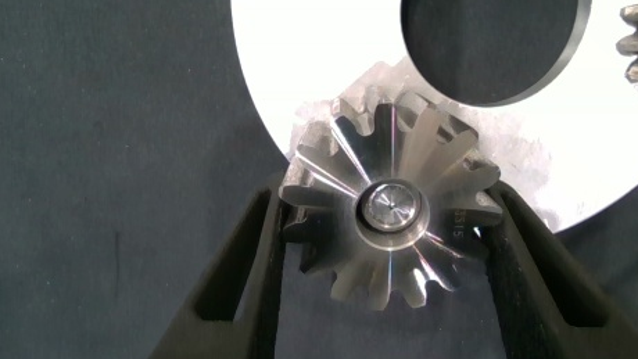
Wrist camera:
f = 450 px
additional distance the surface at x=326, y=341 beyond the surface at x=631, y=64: 3.6 centimeters
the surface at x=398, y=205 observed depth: 10.2 centimeters
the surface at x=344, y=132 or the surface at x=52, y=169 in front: The surface at x=344, y=132
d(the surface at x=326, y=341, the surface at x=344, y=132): 9.0 centimeters
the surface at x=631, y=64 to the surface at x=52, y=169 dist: 17.4 centimeters
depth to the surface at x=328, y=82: 12.1 centimeters
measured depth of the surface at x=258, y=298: 8.2 centimeters
